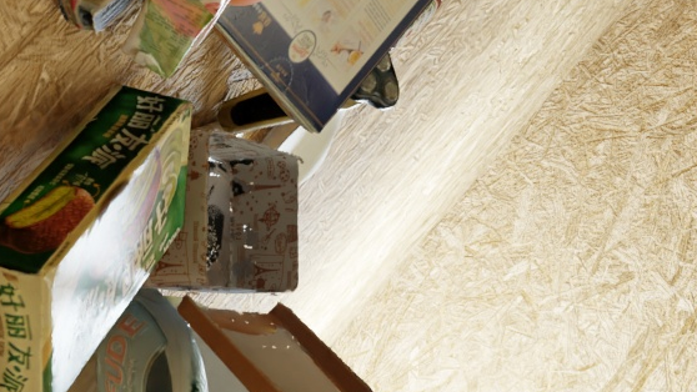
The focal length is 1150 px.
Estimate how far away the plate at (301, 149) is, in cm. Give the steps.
Edges: (250, 136), (347, 110)
Real size: about 11.2 cm
Size in pixels = sqrt((347 - 250)^2 + (136 - 110)^2) = 100 px
Distance = focal length * real size / size in pixels = 1150 * 11.2 / 100 = 128.8 cm
